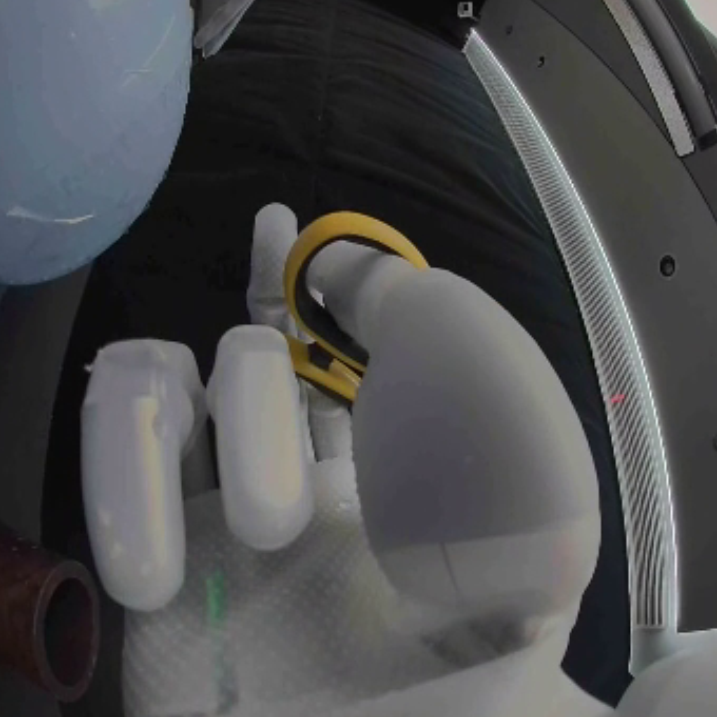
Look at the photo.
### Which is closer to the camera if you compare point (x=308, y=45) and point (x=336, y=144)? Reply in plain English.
Checking point (x=308, y=45) against point (x=336, y=144), the one with less depth is point (x=336, y=144).

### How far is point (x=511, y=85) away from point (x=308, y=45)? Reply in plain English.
Point (x=511, y=85) and point (x=308, y=45) are 1511mm apart.

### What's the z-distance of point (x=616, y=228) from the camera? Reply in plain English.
Along the camera's viewing axis, point (x=616, y=228) is 970mm out.

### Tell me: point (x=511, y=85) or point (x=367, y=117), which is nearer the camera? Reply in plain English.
Weighing point (x=511, y=85) against point (x=367, y=117) for camera distance, the nearer is point (x=367, y=117).

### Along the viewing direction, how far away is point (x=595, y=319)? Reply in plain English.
In this image, the depth of point (x=595, y=319) is roughly 1103mm.

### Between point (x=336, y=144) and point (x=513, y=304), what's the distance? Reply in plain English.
Going straight from point (x=336, y=144) to point (x=513, y=304) covers 837mm.

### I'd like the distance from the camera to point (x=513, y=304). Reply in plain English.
Measured from the camera, point (x=513, y=304) is 1010mm away.

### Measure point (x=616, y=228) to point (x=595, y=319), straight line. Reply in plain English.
A straight line from point (x=616, y=228) to point (x=595, y=319) would be 381mm long.

